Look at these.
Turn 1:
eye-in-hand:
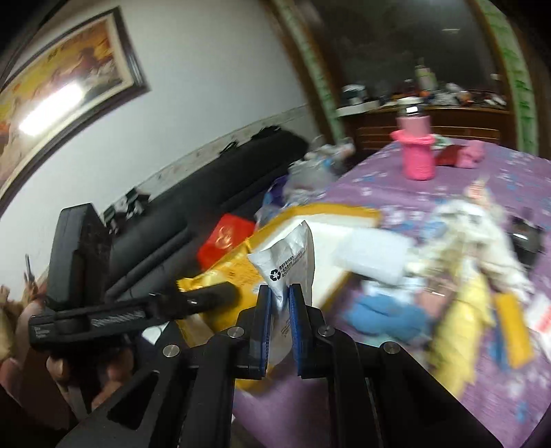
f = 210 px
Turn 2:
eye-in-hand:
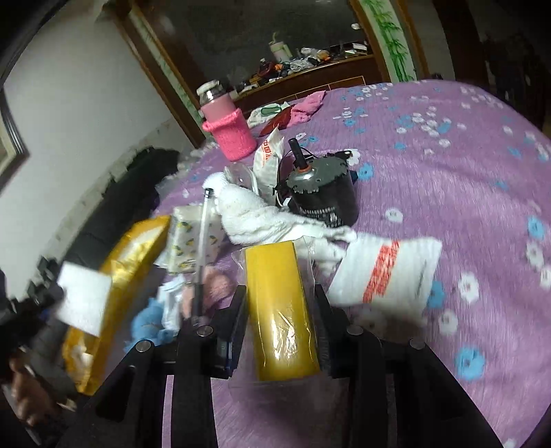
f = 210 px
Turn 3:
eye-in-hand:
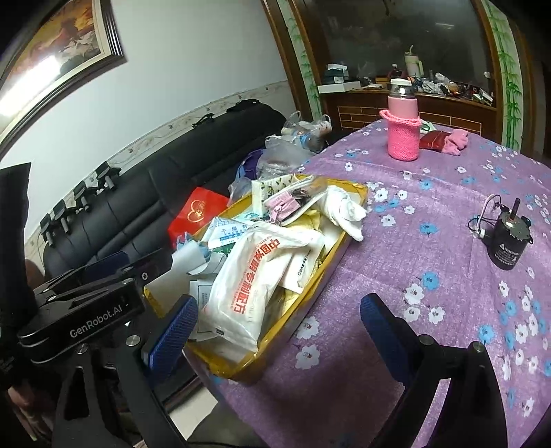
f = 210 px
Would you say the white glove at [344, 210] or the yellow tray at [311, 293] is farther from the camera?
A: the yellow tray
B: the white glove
B
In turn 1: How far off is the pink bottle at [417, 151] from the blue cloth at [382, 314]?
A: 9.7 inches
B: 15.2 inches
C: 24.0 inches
B
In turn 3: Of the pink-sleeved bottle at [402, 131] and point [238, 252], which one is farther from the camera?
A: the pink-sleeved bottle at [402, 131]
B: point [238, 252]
A
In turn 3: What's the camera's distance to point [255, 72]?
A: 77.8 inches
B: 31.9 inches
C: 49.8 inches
C
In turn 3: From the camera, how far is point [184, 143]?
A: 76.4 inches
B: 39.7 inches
B
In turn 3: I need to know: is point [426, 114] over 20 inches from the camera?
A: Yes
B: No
A
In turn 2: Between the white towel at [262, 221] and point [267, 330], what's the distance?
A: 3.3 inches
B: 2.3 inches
A
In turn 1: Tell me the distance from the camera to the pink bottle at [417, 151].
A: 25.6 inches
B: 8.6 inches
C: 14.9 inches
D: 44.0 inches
C
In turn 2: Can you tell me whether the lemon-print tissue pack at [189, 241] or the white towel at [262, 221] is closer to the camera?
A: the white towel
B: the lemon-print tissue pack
A
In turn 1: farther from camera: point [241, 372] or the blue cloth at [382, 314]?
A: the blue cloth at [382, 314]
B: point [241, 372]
A
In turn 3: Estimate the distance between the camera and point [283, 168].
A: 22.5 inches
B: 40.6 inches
B
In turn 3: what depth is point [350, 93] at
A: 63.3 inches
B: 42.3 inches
B
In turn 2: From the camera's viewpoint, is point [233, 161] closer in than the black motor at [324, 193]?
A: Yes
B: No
B
